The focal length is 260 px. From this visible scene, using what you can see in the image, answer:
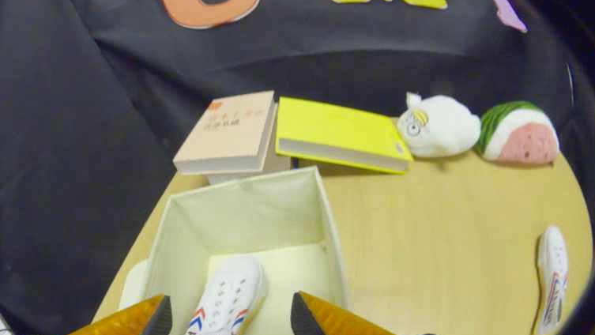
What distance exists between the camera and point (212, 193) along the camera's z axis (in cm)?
30.4

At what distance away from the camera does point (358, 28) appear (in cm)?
59.5

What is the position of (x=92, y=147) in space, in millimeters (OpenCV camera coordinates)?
(-657, -99, 633)

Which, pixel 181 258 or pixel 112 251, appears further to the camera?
pixel 112 251

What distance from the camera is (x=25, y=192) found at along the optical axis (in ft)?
1.33

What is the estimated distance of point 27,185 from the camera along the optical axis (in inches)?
16.22

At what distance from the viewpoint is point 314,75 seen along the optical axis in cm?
70.5

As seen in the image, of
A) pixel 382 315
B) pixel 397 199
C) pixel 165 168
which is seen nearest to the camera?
pixel 382 315

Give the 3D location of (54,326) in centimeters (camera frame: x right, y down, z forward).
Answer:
(-78.6, 61.8, 37.2)

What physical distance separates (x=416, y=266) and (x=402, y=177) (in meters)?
0.21

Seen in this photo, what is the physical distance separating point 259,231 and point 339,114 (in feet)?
1.11

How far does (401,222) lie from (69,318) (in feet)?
3.49

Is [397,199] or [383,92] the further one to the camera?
[383,92]

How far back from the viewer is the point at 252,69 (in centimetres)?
71.0

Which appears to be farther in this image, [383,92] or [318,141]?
[383,92]

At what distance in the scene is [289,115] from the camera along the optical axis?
512mm

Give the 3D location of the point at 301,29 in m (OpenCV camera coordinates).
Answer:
(0.040, -0.445, 0.619)

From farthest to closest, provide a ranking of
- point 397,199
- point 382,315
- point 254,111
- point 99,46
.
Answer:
1. point 99,46
2. point 254,111
3. point 397,199
4. point 382,315

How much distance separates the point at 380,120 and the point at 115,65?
2.937ft

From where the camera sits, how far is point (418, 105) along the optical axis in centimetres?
51.0

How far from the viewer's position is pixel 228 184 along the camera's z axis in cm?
29.9

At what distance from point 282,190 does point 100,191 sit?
723mm

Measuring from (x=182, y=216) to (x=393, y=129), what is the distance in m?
0.48
